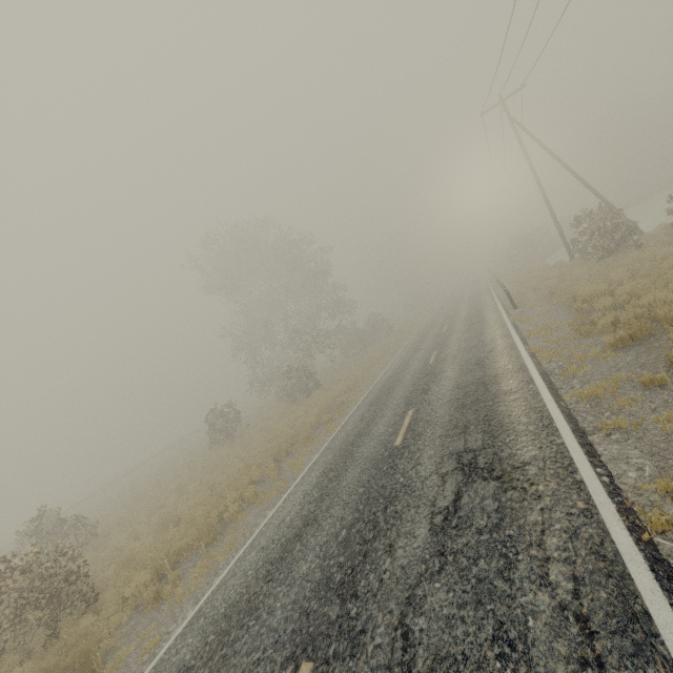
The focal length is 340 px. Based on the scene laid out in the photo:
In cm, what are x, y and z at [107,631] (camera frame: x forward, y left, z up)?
(767, 521, -672)

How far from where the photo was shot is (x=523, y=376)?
898 centimetres

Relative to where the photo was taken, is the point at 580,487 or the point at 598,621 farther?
the point at 580,487

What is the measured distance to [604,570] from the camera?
3.42 meters

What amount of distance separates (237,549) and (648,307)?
12.2 metres

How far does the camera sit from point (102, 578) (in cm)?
1134

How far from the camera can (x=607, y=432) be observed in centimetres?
556

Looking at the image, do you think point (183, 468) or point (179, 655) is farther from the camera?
point (183, 468)

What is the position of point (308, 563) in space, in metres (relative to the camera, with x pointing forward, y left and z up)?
(5.91, 0.49, -3.98)

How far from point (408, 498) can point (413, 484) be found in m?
0.43

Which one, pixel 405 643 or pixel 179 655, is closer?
pixel 405 643

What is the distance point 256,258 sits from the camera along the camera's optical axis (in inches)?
1288

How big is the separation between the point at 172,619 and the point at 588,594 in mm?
7661

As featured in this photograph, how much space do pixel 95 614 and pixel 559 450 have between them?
12240 mm

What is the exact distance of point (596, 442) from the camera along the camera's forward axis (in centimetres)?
543

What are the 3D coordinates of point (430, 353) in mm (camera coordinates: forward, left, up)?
(17469, -4886, -901)

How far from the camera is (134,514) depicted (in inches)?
722

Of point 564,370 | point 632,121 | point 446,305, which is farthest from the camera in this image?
point 632,121

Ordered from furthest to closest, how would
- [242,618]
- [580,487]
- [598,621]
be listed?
[242,618] → [580,487] → [598,621]

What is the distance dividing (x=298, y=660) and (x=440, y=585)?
1971 mm

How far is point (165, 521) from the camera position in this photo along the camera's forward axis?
13172mm
